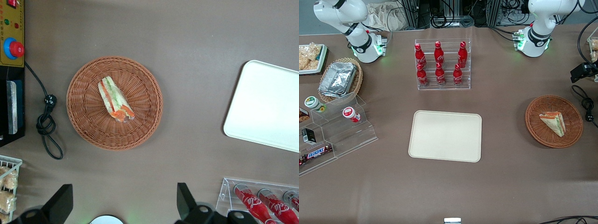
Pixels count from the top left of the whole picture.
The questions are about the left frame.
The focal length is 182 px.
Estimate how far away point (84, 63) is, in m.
0.585
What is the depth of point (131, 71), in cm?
56.9
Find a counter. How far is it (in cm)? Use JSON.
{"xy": [187, 37], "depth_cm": 57.7}
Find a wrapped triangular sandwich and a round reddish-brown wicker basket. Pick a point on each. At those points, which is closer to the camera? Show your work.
Wrapped triangular sandwich: at (115, 98), depth ~ 50.2 cm
Round reddish-brown wicker basket: at (84, 117), depth ~ 58.9 cm
Compare the depths: 50.2 < 58.9
Closer: wrapped triangular sandwich
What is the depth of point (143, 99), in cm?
59.4
